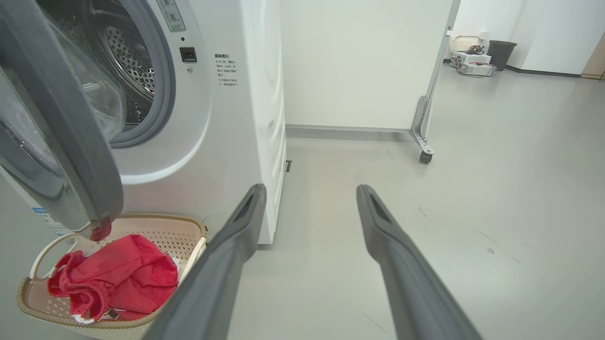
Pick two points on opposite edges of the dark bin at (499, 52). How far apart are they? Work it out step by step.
True size ≈ 22.7 cm
Endpoints: (488, 47), (509, 58)
Size in pixels = sqrt((509 - 488)^2 + (58 - 47)^2) = 24 px
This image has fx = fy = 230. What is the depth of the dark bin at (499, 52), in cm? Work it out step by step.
Distance = focal length * true size / size in pixels = 230 * 22.7 / 24 = 217.5 cm
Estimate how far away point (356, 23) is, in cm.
74.7
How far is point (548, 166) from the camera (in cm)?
86.1
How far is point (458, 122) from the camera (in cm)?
120.2
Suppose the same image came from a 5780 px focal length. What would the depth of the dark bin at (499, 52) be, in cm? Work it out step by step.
Distance = focal length * true size / size in pixels = 5780 * 22.7 / 24 = 5466.9 cm
